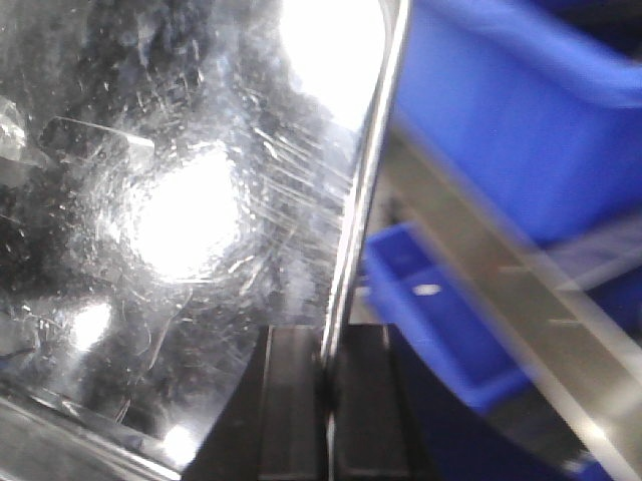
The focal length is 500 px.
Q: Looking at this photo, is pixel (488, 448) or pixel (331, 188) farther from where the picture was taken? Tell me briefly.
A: Of pixel (488, 448) and pixel (331, 188), the camera is farther from pixel (331, 188).
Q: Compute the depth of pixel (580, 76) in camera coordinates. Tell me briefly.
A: Pixel (580, 76) is at a depth of 276 millimetres.
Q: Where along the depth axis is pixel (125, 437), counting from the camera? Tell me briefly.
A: The z-distance from the camera to pixel (125, 437) is 183 millimetres.
